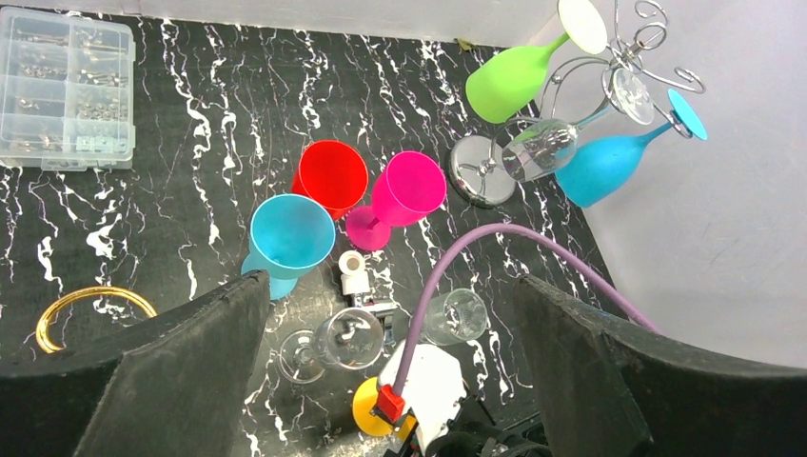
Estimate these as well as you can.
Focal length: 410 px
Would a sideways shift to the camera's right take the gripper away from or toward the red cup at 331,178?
Away from

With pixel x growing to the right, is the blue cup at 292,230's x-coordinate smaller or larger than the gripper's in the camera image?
Smaller

